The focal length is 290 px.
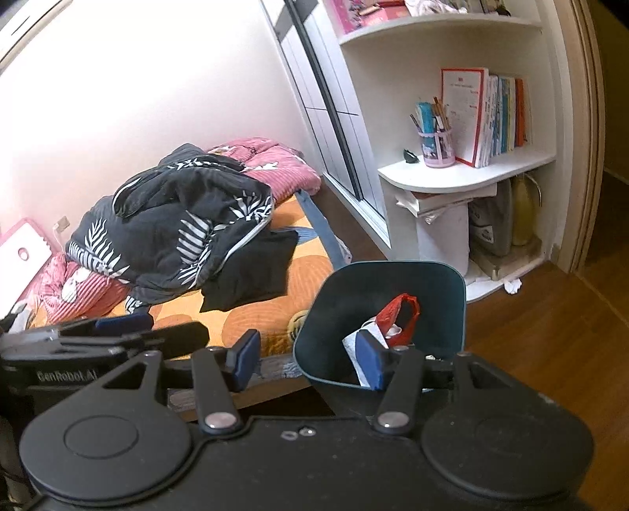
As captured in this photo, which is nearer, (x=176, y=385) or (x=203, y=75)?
(x=176, y=385)

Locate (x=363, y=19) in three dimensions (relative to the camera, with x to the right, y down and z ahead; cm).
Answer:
(13.8, -66.5, 55.8)

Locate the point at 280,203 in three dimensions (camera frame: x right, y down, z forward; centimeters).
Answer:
(-9.8, -21.1, 91.4)

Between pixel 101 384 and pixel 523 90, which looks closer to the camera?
pixel 101 384

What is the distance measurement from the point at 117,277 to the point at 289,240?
55.2cm

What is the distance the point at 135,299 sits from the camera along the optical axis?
29.54 inches

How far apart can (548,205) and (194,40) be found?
2.024 metres

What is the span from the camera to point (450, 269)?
0.413 metres

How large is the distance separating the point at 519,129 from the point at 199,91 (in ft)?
5.611

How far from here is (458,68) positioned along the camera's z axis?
614mm

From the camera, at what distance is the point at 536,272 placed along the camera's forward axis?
2.811 ft

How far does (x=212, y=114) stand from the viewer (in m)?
1.580

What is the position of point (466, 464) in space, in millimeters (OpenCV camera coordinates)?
(29, 36, 40)

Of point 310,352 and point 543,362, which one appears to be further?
point 543,362

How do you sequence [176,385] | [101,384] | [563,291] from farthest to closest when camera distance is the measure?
[563,291]
[176,385]
[101,384]

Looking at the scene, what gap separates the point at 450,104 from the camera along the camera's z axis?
0.701 m

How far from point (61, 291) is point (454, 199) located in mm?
1299

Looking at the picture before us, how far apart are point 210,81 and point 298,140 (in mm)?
703

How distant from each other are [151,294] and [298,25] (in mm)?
1189

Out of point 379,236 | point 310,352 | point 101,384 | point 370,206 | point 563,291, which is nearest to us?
point 101,384

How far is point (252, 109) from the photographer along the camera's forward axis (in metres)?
1.626

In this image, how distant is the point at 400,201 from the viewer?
2.881 feet

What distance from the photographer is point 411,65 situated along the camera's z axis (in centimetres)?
67.2
